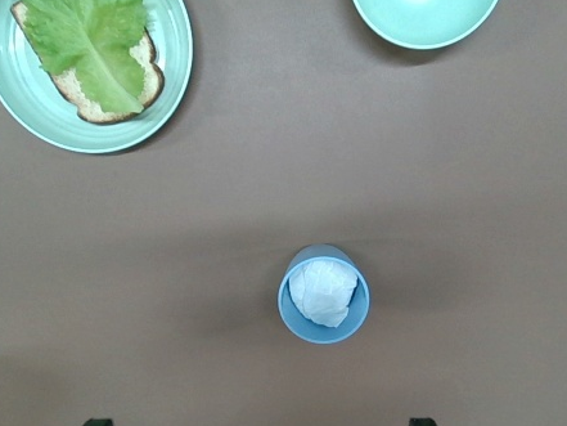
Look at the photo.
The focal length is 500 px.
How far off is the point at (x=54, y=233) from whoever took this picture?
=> about 0.527 m
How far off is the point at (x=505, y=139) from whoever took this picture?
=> about 0.497 m
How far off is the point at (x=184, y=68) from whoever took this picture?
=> about 0.480 m
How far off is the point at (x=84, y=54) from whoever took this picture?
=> about 0.463 m
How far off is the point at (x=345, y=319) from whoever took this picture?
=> about 0.459 m
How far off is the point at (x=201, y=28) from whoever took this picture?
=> about 0.490 m
